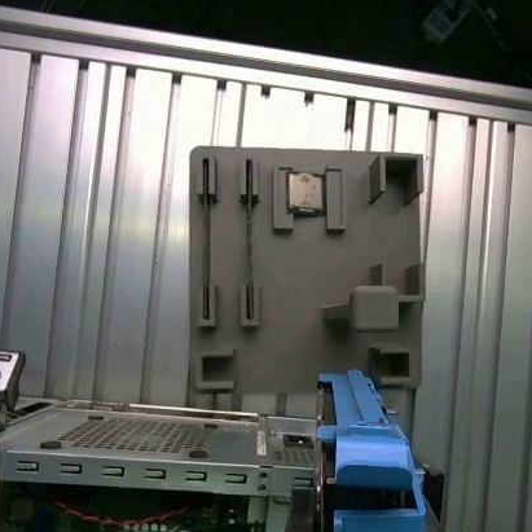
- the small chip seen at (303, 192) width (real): 3 centimeters
